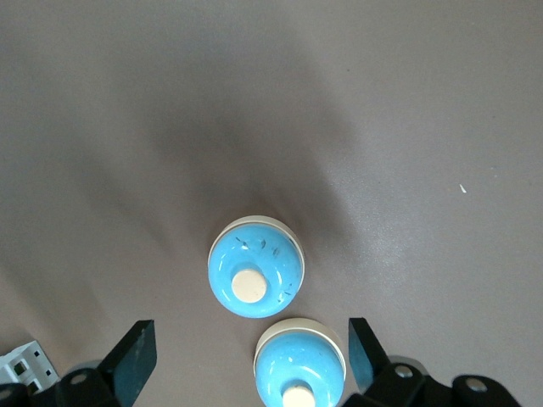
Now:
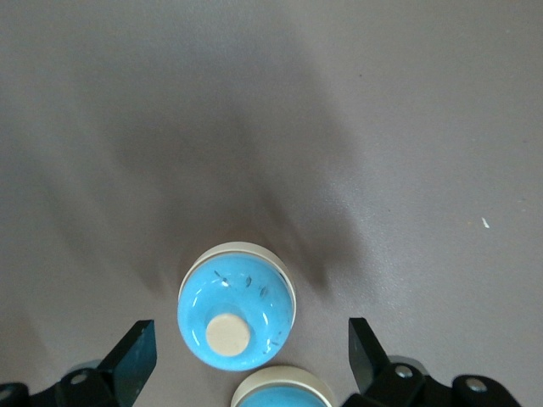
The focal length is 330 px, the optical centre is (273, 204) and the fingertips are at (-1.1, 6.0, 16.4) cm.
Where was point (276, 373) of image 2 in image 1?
[291, 322]
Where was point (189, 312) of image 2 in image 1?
[218, 270]
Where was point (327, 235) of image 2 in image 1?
[328, 206]
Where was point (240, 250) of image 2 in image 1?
[256, 221]
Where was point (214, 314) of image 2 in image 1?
[237, 270]
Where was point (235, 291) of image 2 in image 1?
[253, 252]
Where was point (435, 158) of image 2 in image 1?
[416, 135]
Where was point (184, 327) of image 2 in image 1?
[214, 283]
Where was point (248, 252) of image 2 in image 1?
[262, 222]
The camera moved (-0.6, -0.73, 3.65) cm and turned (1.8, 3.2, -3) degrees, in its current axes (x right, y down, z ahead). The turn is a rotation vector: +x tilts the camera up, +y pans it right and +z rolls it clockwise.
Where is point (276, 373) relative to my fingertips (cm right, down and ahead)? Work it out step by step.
Same point in image 1: (291, 322)
Lens distortion: small
Without the rotation = (291, 322) rotated by (-1.8, -3.2, 3) degrees = (266, 334)
Parallax in y = 334 − 373 = -39 px
Pixels from centre = 334 − 204 = 130 px
Depth = (focal length × move down − pixels from centre × move ahead) ÷ parallax = (330 × (-0.73) − 130 × 3.65) ÷ (-39) = (-240.9 − 474.5) ÷ (-39) = -715.4 ÷ (-39) = 18.3 cm
Right of the camera = (x − centre x) × depth ÷ focal length = (276 − 273) × 18.3 ÷ 330 = 0.2 cm
Down from the camera = (y − centre y) × depth ÷ focal length = (373 − 204) × 18.3 ÷ 330 = 9.4 cm
From the fingertips = (right, down, depth) − fingertips = (0.2, 9.4, 18.3) − (-1.1, 6.0, 16.4) = (1.3, 3.4, 1.9) cm
Would closing now pinch that exact spot? no
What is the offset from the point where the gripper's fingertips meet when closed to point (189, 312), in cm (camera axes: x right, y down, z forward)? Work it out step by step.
Same point in image 1: (218, 270)
Lens distortion: small
Without the rotation = (218, 270) rotated by (-1.8, -3.2, 3) degrees = (195, 278)
Parallax in y = 278 − 312 = -34 px
Pixels from centre = 278 − 204 = 74 px
Depth = (focal length × move down − pixels from centre × move ahead) ÷ parallax = (330 × (-0.73) − 74 × 3.65) ÷ (-34) = (-240.9 − 270.1) ÷ (-34) = -511 ÷ (-34) = 15.0 cm
Right of the camera = (x − centre x) × depth ÷ focal length = (189 − 273) × 15.0 ÷ 330 = -3.8 cm
Down from the camera = (y − centre y) × depth ÷ focal length = (312 − 204) × 15.0 ÷ 330 = 4.9 cm
From the fingertips = (right, down, depth) − fingertips = (-3.8, 4.9, 15.0) − (-1.1, 6.0, 16.4) = (-2.7, -1.1, -1.4) cm
Would closing now pinch that exact spot? maybe
